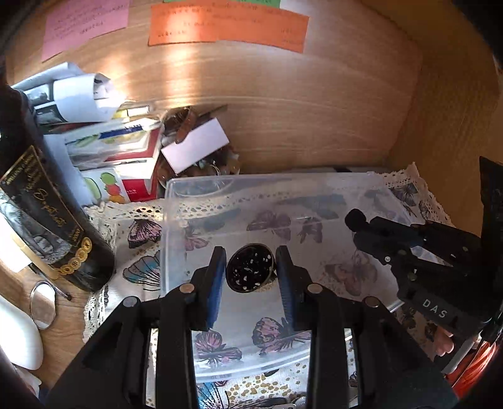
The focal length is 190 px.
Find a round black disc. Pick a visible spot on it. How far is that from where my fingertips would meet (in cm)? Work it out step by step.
Where the fingertips would meet: pixel (251, 253), depth ≈ 13.1 cm
Round black disc: pixel (250, 267), depth ≈ 11.5 cm
Ahead = object depth - fingertip depth = 11.5 - 13.1 = -1.6 cm
Right of the fingertips ≈ -0.1 cm
Down from the fingertips ≈ 0.5 cm
Distance = √(ahead² + right² + down²) = √((-1.6)² + (-0.1)² + 0.5²) = 1.7 cm
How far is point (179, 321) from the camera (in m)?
0.055
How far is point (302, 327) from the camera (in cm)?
6.1
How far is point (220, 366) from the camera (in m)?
0.119
